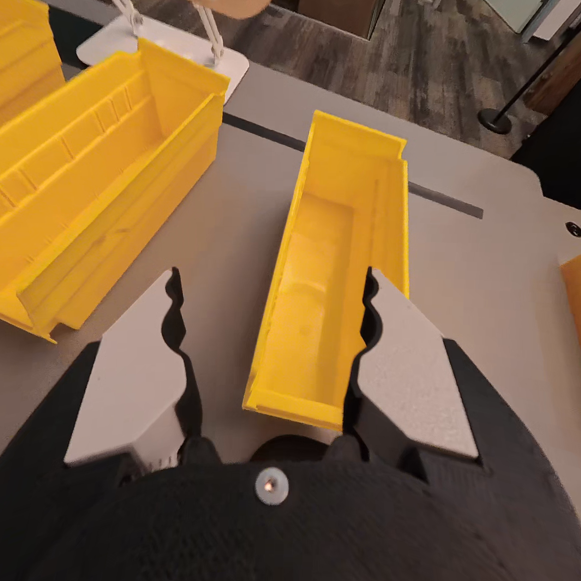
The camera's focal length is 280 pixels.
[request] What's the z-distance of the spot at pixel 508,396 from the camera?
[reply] 12.9 inches
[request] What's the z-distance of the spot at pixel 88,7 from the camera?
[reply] 17.7 inches
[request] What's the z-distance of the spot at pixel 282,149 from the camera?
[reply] 16.3 inches
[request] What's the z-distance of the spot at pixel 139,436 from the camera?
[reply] 2.4 inches
